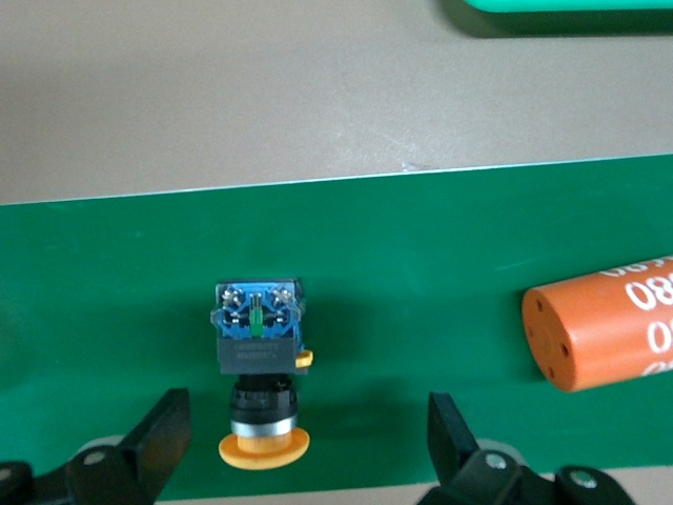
depth reading for the spot at pixel (227, 202) ... 7.4 in
less depth (the yellow-capped button seen at (258, 357) vs the spot at pixel (341, 455)) ... the yellow-capped button seen at (258, 357)
more distant: the spot at pixel (550, 463) or the spot at pixel (219, 123) ... the spot at pixel (219, 123)
the spot at pixel (434, 319) vs the spot at pixel (337, 77) farther ... the spot at pixel (337, 77)
viewer distance to the spot at pixel (404, 220) ... 7.4 in
3D distance between the spot at pixel (550, 463) and the yellow-capped button seen at (258, 357) ... 5.8 in
